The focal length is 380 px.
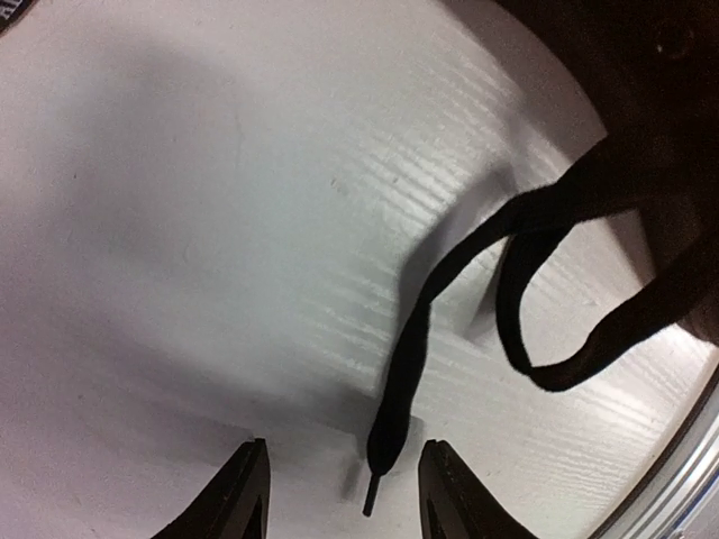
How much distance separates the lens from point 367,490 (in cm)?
10.2

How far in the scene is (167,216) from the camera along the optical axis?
0.254 ft

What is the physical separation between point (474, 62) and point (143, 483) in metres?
0.149

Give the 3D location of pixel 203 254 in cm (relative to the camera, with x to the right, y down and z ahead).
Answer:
(-3.2, -0.2, 8.0)

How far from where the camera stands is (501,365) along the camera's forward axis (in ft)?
0.320

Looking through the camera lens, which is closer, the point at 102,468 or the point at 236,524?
the point at 236,524

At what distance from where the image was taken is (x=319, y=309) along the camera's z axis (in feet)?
0.284

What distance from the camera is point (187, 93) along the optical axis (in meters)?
0.072

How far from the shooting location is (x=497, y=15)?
75mm

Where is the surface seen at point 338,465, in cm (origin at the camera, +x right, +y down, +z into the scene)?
(-0.3, 5.8, 9.8)

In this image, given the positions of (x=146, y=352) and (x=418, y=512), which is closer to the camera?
(x=146, y=352)

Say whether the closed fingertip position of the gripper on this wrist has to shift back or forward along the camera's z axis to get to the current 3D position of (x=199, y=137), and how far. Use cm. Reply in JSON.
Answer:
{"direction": "back", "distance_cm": 1.9}

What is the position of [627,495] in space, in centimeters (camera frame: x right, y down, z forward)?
(13.9, 11.7, 13.1)

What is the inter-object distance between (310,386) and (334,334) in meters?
0.016

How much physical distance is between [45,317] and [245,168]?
67 millimetres

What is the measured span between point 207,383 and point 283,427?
2.3cm

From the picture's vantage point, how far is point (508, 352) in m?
0.096

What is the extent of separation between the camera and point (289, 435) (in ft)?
0.308

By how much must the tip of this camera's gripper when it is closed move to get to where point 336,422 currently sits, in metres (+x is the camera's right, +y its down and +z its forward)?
(-0.004, -0.010, 0.001)

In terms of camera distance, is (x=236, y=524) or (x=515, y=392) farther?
(x=515, y=392)

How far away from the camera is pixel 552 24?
7.7cm

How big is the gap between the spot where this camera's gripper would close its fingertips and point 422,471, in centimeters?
2.0

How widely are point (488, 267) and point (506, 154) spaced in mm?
28

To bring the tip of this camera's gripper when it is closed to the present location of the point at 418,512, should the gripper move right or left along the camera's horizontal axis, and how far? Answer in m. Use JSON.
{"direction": "right", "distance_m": 0.023}
